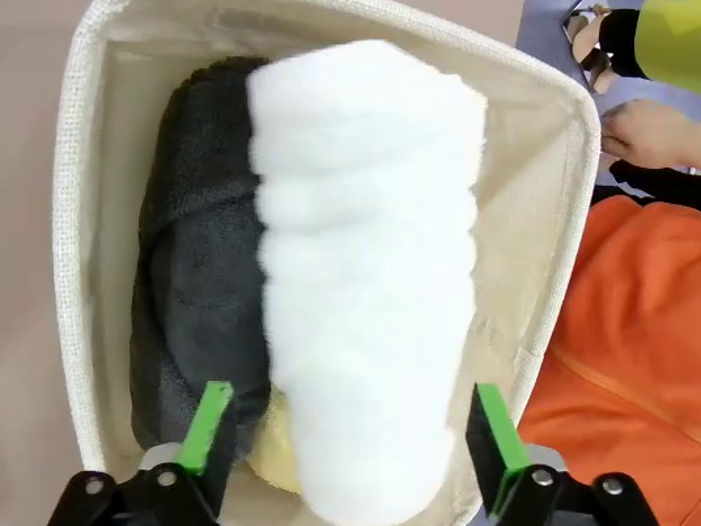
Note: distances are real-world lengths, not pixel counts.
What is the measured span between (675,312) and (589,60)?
1.260m

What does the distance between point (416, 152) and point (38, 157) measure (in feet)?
0.638

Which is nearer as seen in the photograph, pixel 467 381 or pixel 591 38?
pixel 467 381

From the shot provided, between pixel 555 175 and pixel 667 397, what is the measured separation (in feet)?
1.072

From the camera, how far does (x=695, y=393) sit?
0.367m

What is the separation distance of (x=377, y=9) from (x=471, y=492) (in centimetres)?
27.4

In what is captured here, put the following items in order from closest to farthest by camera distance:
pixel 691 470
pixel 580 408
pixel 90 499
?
pixel 90 499, pixel 691 470, pixel 580 408

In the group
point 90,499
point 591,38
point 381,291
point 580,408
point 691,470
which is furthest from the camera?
point 591,38

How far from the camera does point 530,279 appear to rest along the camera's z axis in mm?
240

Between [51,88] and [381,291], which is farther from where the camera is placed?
[51,88]

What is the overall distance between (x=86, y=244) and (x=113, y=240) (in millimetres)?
122

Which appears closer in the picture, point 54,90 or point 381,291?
point 381,291

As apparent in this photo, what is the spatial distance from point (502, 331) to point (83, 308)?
213 mm

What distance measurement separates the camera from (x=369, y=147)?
0.148 m

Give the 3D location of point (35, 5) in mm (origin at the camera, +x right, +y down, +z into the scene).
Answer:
(-162, -133, 181)

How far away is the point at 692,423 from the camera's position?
0.360m

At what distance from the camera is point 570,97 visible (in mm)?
191

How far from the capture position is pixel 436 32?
149 millimetres

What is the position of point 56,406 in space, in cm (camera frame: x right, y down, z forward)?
(-18.5, 8.8, 25.0)

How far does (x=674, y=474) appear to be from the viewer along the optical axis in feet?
1.176

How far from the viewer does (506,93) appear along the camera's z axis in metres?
0.205

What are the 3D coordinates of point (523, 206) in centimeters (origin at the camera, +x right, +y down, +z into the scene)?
(9.1, -3.1, 23.9)

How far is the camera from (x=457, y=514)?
10.84 inches
